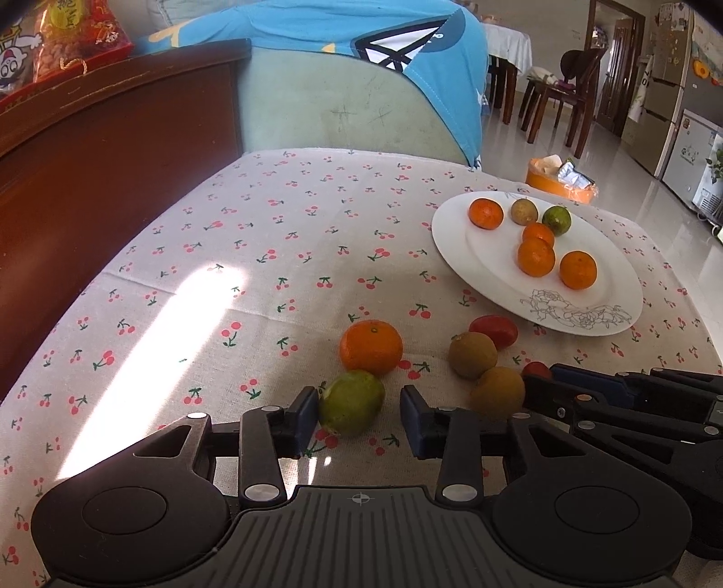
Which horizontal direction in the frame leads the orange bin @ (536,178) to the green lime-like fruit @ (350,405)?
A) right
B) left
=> B)
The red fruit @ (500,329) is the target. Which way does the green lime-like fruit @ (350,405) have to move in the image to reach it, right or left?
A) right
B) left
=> A)
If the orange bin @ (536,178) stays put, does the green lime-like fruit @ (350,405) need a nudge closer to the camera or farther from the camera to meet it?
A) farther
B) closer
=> A)
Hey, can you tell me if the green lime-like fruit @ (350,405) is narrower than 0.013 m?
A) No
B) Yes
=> A)
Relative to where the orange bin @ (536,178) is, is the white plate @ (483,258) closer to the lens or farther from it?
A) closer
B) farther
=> A)
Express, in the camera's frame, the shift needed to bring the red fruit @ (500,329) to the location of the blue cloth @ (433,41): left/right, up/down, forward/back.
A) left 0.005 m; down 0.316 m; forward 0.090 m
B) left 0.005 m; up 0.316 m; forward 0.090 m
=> B)
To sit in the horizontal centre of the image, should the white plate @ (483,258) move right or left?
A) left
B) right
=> A)
